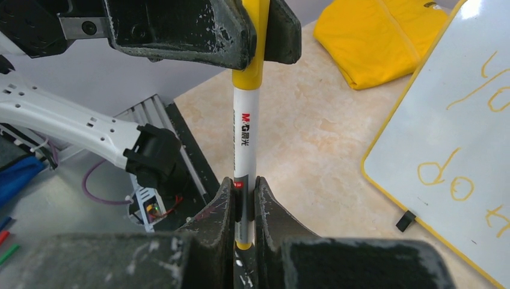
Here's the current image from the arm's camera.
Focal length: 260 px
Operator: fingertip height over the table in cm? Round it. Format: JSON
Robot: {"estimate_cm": 30}
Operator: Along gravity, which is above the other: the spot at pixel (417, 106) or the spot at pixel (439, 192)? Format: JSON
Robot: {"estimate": "spot at pixel (417, 106)"}
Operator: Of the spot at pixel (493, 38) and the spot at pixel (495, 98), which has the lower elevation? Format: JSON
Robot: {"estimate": "spot at pixel (495, 98)"}
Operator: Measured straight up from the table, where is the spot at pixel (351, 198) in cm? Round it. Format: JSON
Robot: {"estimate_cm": 0}
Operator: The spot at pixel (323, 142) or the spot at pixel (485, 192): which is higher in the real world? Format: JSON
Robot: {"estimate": "spot at pixel (485, 192)"}
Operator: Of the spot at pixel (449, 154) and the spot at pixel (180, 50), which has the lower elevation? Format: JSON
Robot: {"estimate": "spot at pixel (449, 154)"}
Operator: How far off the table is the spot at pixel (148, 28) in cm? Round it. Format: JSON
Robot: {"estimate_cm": 38}
